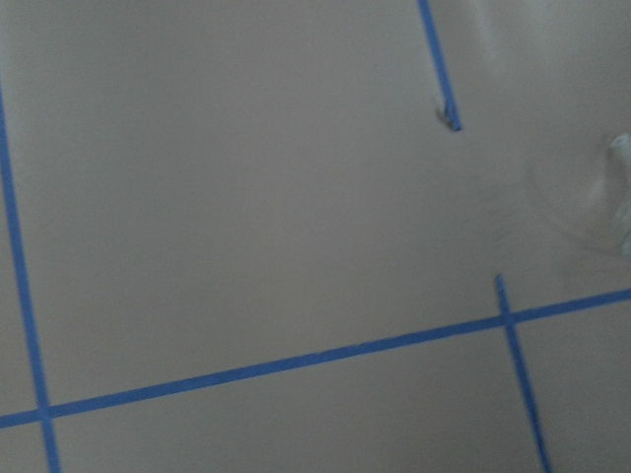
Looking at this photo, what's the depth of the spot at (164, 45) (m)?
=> 0.41 meters.
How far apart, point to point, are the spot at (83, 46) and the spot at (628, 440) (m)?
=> 0.59 meters.
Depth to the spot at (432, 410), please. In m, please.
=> 0.39 meters.
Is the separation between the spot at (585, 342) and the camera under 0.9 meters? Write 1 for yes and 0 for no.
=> 1
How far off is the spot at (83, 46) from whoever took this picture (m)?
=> 0.41 meters.
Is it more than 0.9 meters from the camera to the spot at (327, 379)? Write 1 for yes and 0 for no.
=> 0
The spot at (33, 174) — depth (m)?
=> 0.40 meters.
